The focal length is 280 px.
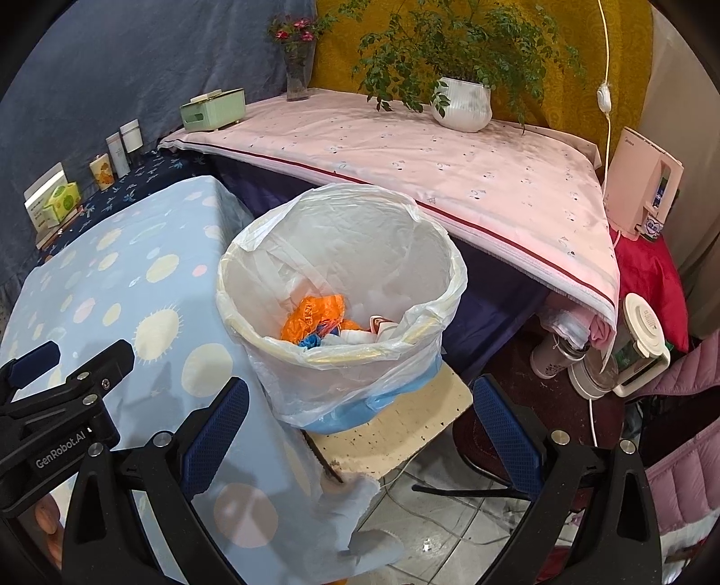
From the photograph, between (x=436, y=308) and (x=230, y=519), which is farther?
(x=436, y=308)

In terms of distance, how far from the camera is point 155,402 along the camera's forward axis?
0.178m

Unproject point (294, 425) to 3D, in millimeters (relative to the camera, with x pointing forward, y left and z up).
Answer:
(234, 62, -112)

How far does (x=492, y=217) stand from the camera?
28.4 cm

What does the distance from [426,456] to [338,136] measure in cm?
93.7

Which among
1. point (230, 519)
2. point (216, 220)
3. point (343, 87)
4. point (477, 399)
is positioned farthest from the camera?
point (343, 87)

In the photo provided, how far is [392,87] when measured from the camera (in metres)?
0.528

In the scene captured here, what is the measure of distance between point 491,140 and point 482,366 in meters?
0.529

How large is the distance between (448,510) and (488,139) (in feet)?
3.477

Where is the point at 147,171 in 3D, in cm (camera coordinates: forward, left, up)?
(68.2, 76.0, 46.5)

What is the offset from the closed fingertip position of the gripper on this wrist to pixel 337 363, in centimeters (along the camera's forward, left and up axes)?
(6.2, 1.8, -0.6)

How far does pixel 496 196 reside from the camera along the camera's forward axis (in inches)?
12.93

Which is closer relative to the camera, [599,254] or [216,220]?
[599,254]

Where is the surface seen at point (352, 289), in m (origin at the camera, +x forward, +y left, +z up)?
(0.456, 0.016, 0.022)

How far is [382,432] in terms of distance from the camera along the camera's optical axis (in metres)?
0.400

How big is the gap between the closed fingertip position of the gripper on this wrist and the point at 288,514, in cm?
11.5

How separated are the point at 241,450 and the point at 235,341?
9.4cm

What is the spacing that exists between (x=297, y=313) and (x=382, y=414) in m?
0.208

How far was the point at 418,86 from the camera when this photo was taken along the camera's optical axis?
0.532 meters

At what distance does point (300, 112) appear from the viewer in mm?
699

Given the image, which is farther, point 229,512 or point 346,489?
point 346,489

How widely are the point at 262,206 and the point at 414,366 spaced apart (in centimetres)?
78.2

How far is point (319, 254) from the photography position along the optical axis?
15.81 inches

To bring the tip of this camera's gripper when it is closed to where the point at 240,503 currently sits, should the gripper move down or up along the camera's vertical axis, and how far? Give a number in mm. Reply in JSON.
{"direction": "down", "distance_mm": 98}

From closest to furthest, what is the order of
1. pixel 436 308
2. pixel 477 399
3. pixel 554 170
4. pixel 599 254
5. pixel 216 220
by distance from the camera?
pixel 477 399 < pixel 436 308 < pixel 599 254 < pixel 216 220 < pixel 554 170

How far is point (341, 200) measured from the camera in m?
0.353

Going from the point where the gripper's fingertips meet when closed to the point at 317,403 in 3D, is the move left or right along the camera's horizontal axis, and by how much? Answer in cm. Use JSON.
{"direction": "left", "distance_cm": 4.0}
